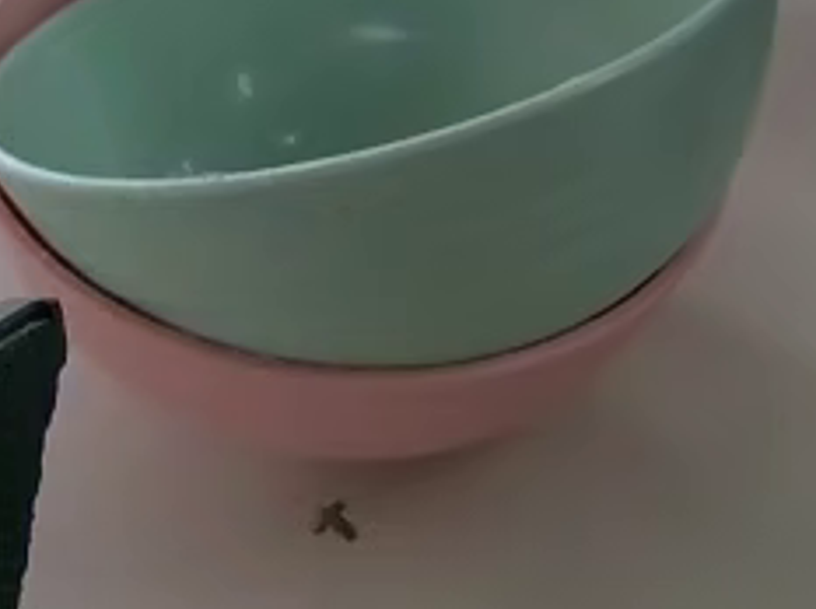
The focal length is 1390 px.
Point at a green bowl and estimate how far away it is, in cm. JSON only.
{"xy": [450, 19], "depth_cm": 26.1}
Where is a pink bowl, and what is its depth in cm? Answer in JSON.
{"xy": [285, 407], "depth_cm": 19.4}
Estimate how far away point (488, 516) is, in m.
0.227
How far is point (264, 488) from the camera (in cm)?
23.5
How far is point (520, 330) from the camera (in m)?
0.185
